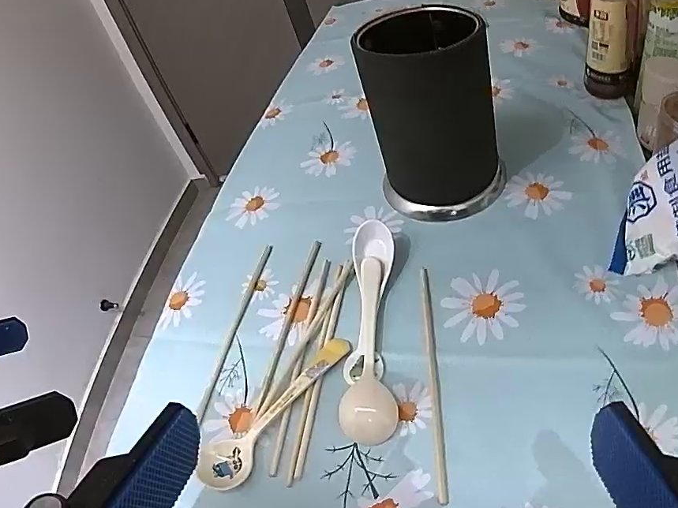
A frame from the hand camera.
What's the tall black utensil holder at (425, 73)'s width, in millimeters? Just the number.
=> 100
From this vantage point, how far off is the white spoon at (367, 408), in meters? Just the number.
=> 0.324
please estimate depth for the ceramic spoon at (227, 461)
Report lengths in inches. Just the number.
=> 13.0
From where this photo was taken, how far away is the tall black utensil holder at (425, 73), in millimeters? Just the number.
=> 329
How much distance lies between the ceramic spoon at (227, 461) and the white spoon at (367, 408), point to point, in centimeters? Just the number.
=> 11.8
